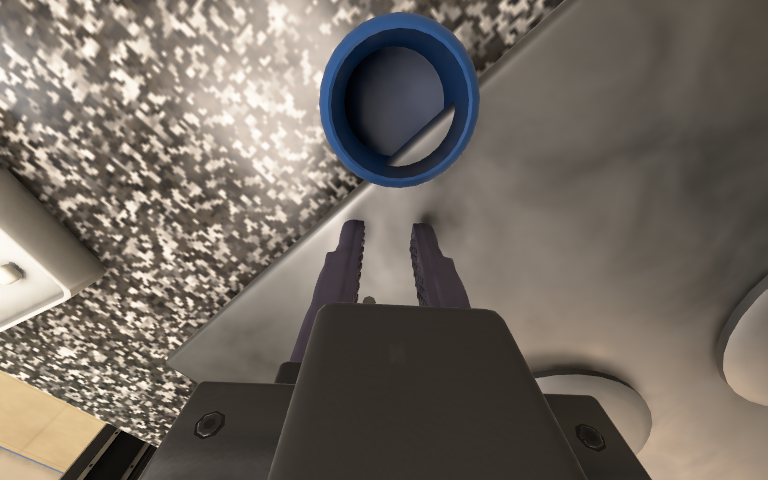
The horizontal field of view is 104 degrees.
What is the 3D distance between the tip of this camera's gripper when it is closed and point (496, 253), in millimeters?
64

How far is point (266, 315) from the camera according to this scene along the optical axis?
0.193 meters

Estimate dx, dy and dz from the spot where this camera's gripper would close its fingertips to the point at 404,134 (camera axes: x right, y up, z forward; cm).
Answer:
(1.0, 5.8, 0.4)

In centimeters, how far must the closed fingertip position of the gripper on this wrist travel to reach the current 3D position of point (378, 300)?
4.5

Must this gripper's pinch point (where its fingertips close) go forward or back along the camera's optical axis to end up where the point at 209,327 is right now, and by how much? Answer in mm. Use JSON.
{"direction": "forward", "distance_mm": 29}

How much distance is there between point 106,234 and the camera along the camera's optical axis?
203 millimetres

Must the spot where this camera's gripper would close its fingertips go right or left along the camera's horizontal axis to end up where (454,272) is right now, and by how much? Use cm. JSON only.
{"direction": "right", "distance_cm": 2.6}

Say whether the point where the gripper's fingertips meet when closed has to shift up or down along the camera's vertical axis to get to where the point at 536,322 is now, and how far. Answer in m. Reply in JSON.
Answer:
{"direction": "down", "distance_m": 0.056}

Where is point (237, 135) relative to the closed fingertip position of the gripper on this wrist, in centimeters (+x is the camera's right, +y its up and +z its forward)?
(-8.7, 5.8, 0.7)

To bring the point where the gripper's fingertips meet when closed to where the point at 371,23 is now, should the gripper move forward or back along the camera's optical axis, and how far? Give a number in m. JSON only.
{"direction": "back", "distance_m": 0.069}

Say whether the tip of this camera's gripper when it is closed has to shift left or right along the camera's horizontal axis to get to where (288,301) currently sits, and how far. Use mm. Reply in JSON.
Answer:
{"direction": "left", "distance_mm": 62}

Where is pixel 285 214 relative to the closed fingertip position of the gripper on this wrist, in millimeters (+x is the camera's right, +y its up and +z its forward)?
(-66, 14, 29)

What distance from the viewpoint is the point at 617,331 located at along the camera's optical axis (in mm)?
200

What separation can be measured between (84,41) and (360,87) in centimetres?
14.3

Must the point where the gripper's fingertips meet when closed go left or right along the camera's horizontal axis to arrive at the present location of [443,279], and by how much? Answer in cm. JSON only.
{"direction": "right", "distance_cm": 2.1}

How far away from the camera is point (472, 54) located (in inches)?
6.25

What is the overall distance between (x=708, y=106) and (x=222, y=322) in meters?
0.286

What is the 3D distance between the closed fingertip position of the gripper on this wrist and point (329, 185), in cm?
5.2

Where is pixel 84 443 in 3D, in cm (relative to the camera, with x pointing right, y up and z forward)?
(-174.7, -118.7, 176.0)

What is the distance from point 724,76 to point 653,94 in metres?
0.030
